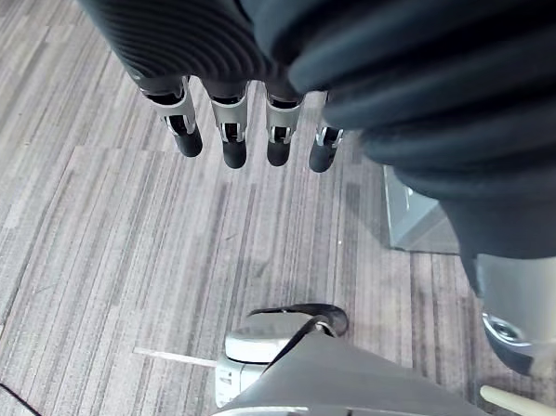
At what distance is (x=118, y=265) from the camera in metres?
0.675

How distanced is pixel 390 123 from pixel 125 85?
1.023 metres

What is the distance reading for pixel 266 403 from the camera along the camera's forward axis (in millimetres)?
143

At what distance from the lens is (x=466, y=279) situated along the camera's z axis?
1.743 feet

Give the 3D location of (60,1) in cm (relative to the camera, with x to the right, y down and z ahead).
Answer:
(-85.6, -81.7, 115.6)

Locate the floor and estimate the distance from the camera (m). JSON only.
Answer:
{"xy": [98, 260], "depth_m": 0.688}

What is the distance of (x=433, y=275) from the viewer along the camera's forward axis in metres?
0.543

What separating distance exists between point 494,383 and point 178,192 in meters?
0.763

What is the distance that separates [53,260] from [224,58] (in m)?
0.833

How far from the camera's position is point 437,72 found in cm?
6.2

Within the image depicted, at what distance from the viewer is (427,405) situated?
133 mm

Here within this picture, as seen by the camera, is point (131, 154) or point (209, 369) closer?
point (209, 369)

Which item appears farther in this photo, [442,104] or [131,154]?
[131,154]

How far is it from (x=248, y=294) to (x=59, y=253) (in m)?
0.491

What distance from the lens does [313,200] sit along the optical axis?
2.120 ft

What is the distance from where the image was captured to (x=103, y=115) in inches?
34.14

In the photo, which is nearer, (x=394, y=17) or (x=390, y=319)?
(x=394, y=17)

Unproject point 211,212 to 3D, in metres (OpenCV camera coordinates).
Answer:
(-0.160, 0.010, 0.688)
